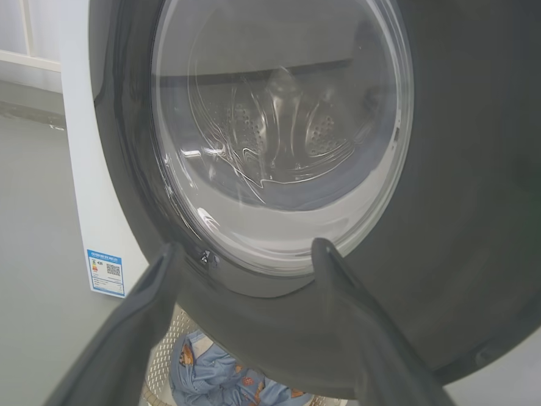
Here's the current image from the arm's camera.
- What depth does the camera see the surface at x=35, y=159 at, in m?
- Approximately 1.007m.
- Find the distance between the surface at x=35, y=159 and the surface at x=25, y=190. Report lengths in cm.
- Approximately 21.8cm.
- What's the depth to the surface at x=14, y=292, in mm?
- Approximately 565mm.
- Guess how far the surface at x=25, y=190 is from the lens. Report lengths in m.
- Approximately 0.848m.
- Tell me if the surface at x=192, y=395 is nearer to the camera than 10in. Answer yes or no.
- No.
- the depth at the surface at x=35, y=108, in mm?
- Approximately 1228mm.
